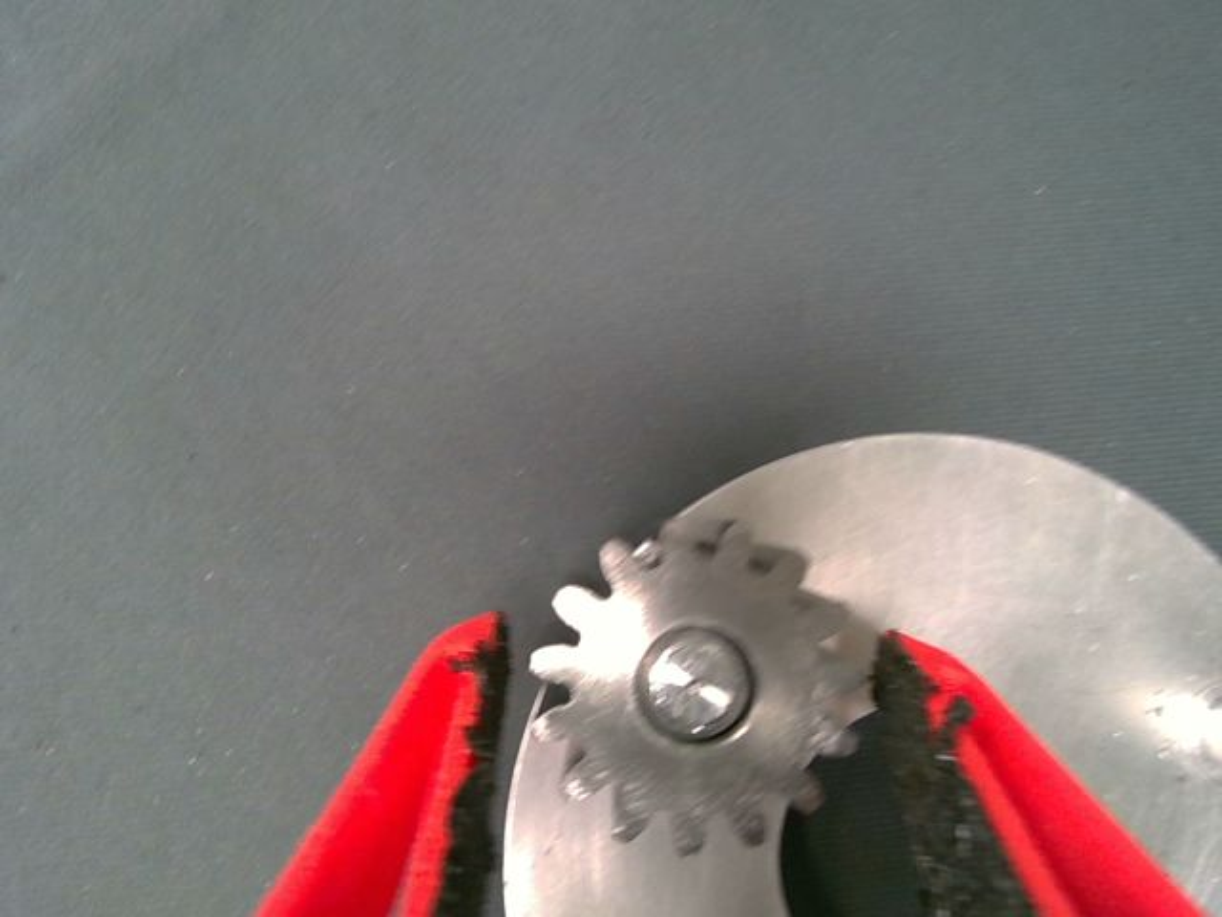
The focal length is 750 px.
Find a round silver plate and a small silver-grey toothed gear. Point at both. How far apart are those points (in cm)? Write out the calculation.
Round silver plate: pixel (990, 549), depth ≈ 11.7 cm
Small silver-grey toothed gear: pixel (701, 677), depth ≈ 9.0 cm
Gap across the image ≈ 5.0 cm
Depth gap = 11.7 - 9.0 = 2.7 cm
Distance = √(gap across the image² + depth gap²) = √(5.0² + 2.7²) = 5.7 cm
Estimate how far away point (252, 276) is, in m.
0.125
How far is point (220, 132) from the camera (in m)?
0.126
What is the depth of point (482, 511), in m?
0.124
